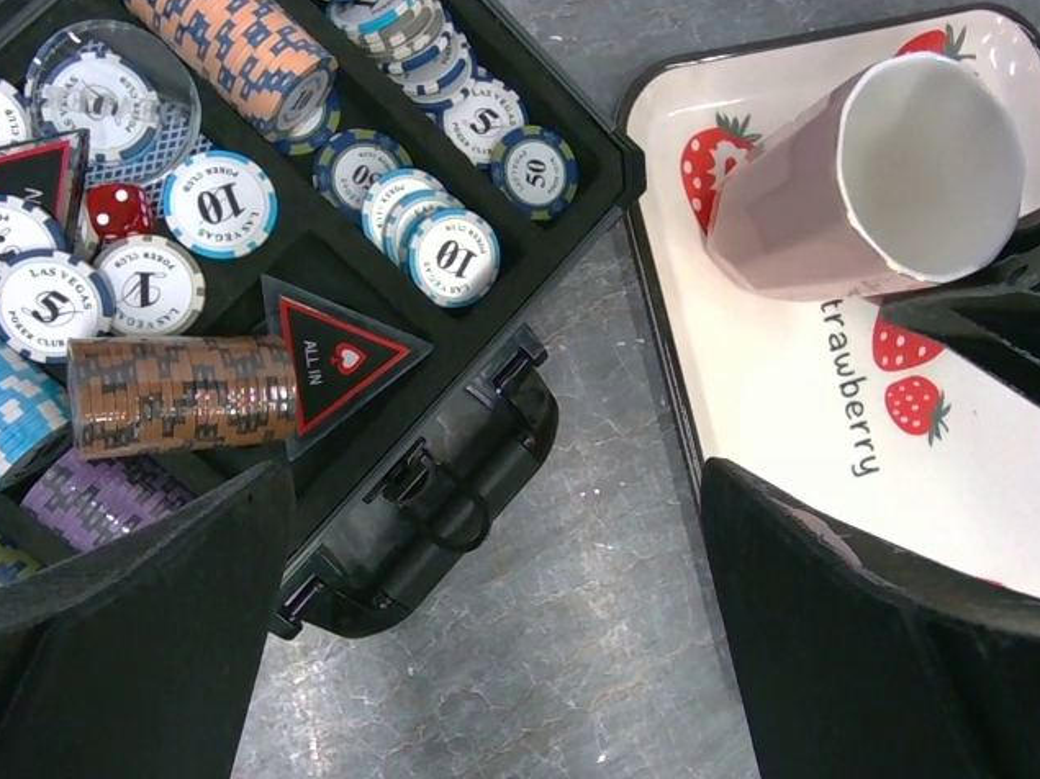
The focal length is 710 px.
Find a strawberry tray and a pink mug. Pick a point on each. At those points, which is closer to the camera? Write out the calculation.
Strawberry tray: pixel (975, 477), depth ~ 39.1 cm
Pink mug: pixel (821, 207), depth ~ 25.6 cm
Compare the depths: 25.6 < 39.1
Closer: pink mug
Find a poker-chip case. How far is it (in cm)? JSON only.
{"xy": [406, 480], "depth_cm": 28.0}
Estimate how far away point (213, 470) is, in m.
0.261
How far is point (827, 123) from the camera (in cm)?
25.2
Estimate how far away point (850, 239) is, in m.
0.253
